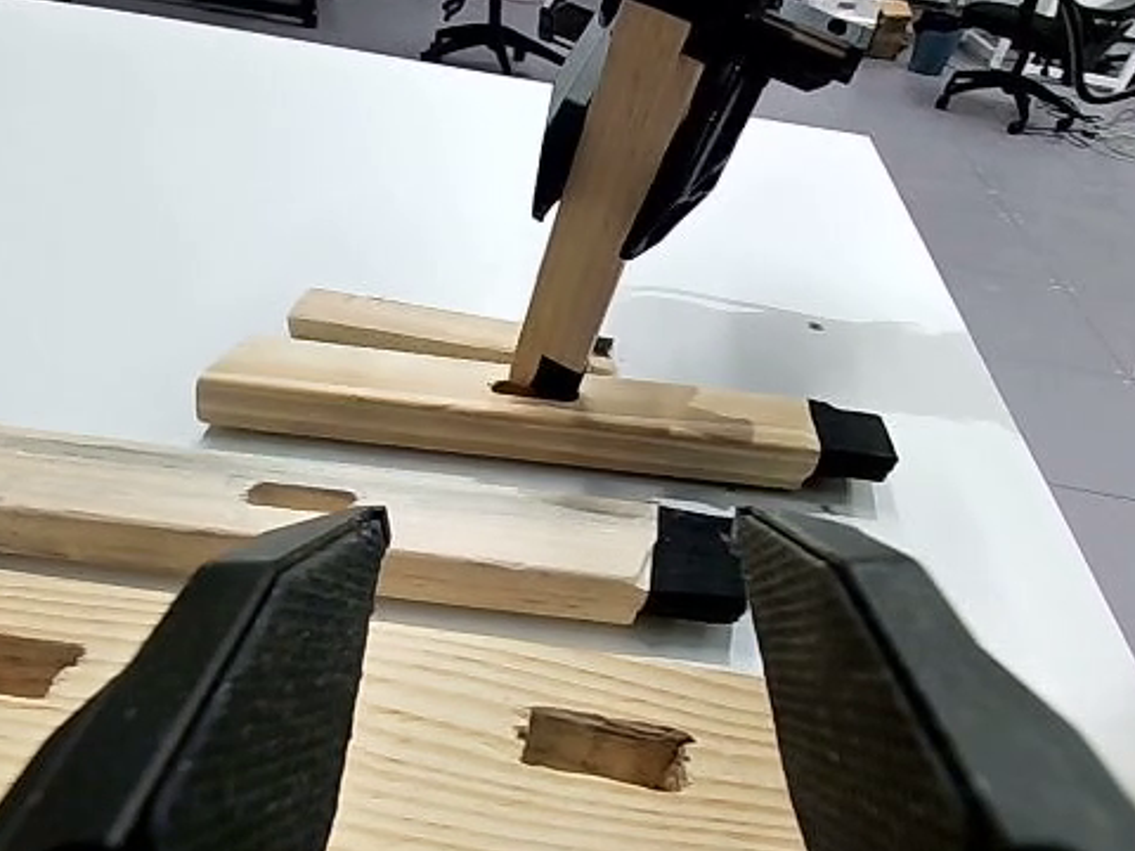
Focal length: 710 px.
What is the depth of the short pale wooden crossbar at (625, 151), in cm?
20.9
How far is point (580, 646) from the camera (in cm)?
20.3
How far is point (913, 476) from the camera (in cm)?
27.8
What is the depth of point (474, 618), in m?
0.21
